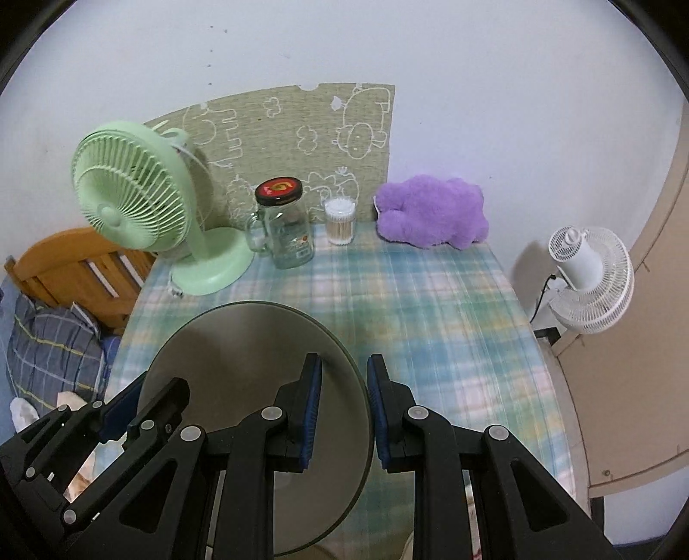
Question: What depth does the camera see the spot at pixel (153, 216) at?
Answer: Somewhere near 24.2 cm.

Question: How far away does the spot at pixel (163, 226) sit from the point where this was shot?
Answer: 26.6 cm or so.

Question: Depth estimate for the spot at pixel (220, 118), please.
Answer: About 34.4 cm.

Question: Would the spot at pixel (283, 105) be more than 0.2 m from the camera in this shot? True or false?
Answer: true

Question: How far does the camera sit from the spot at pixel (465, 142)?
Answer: Roughly 40.4 cm.

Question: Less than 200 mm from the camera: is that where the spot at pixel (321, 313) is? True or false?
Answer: false

